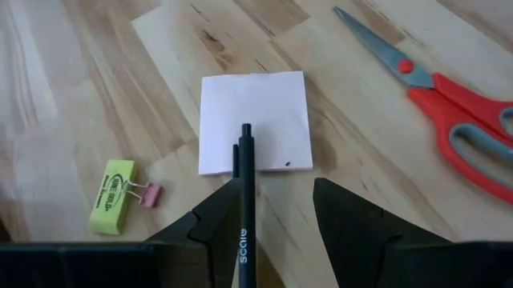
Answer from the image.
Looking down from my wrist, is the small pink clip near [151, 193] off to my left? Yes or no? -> Yes.
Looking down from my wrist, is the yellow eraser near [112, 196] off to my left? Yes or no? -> Yes.
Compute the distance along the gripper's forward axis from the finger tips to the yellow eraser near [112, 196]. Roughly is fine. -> 0.05 m.
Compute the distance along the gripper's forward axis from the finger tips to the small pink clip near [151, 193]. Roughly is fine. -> 0.06 m.
